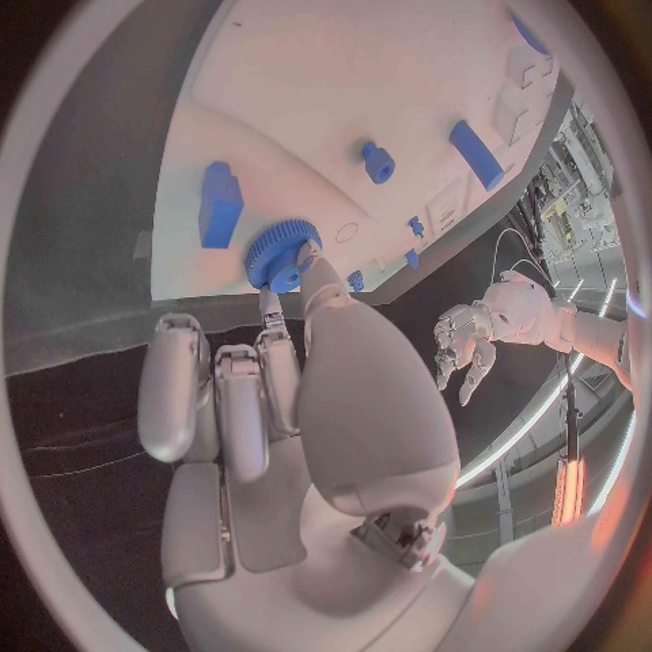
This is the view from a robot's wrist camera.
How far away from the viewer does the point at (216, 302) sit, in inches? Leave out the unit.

6.3

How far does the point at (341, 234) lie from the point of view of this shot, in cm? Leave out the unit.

15.8

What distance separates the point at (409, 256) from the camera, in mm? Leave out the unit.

287

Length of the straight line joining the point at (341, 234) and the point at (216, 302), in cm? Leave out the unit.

12.9

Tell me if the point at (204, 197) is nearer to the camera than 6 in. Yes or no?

yes

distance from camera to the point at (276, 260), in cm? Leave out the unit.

12.1

